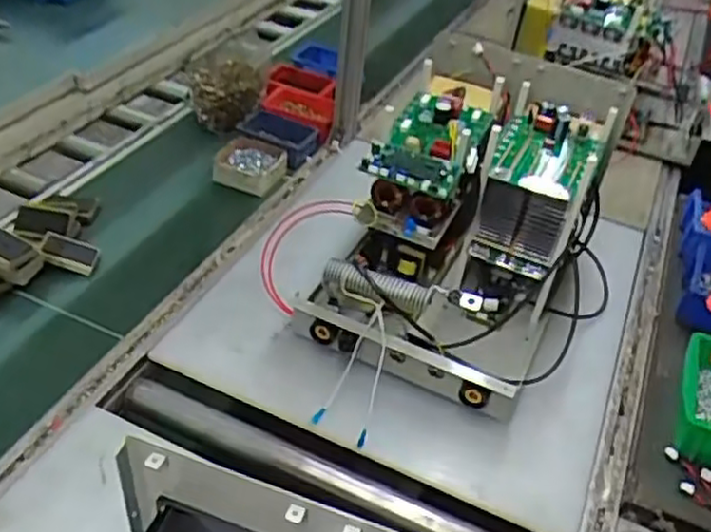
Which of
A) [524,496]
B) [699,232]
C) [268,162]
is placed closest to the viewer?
[524,496]

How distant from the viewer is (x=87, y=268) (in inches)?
41.24

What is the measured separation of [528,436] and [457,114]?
459 millimetres

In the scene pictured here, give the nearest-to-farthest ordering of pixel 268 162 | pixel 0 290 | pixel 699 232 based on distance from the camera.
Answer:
pixel 0 290 → pixel 699 232 → pixel 268 162

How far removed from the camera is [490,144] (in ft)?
3.130

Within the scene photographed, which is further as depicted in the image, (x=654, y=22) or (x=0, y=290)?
(x=654, y=22)

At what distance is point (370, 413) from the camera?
0.915m

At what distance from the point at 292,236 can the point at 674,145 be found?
931 mm

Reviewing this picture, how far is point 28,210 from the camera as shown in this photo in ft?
3.454

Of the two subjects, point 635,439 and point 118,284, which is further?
point 118,284

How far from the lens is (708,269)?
1.149 m

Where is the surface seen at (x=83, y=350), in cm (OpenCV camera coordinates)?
(-36.4, 11.2, 94.1)

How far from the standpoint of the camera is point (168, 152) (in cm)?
119.0

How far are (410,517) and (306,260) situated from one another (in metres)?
0.435

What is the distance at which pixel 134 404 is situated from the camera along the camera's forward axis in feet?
3.032

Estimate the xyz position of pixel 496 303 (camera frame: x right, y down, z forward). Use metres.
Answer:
(0.207, 0.055, 1.035)

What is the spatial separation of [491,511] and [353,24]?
956 millimetres

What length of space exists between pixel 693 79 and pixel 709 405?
971 mm

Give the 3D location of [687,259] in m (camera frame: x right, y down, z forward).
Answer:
(0.563, -0.010, 1.194)

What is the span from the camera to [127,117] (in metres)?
1.356

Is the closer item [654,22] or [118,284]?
[118,284]

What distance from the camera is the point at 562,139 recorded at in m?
1.023

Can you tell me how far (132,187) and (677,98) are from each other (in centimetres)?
117.9
